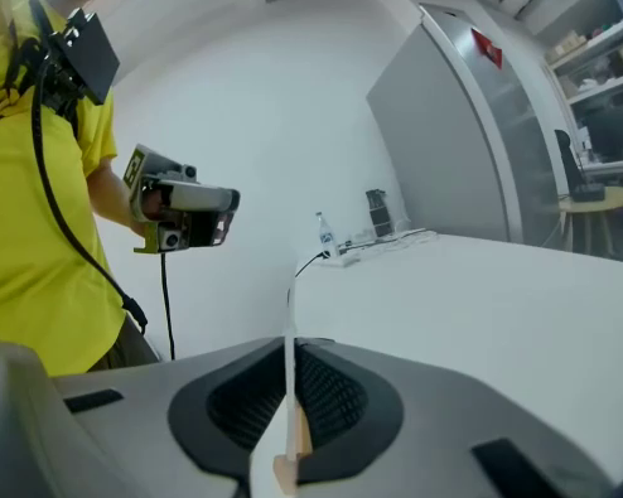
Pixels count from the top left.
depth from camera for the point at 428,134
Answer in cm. The point at 428,134 sits about 60.9 centimetres away.
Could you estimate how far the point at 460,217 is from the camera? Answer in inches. Close to 24.3 inches.
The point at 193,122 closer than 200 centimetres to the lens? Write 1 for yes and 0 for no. 1
